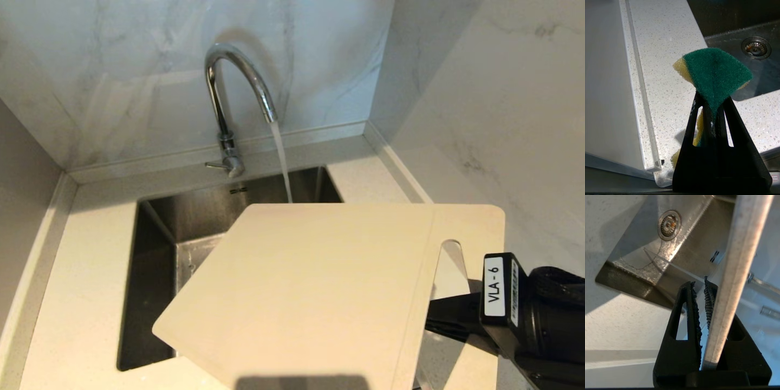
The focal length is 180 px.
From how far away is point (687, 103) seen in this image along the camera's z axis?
1.087ft

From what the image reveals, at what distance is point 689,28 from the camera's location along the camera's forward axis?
43.5cm

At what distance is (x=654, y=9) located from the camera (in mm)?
480

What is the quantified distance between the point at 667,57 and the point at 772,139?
0.873 feet

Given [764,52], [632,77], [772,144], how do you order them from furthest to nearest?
[764,52] > [632,77] > [772,144]

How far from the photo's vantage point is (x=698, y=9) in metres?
0.61

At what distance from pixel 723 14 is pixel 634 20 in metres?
0.35

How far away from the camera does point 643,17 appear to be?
18.35 inches

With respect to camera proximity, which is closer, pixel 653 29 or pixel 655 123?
pixel 655 123

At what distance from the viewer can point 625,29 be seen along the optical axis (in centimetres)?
43.6

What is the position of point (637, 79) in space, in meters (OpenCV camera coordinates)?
(-0.090, -0.037, 0.364)

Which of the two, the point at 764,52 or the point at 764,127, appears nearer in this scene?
the point at 764,127

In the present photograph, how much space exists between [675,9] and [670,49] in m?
0.14

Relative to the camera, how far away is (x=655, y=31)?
1.440 ft

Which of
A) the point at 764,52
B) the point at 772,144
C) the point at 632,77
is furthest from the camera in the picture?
the point at 764,52

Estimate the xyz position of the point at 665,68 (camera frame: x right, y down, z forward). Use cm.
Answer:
(-3.6, -6.3, 38.1)

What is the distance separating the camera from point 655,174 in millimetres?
284

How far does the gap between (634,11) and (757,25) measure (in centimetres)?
50.9

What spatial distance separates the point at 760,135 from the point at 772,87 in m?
0.36

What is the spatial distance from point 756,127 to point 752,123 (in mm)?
10

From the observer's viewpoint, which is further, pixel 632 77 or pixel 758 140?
pixel 632 77

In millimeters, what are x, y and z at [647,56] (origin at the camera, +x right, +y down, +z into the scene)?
(-77, -93, 402)

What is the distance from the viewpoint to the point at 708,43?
703 mm
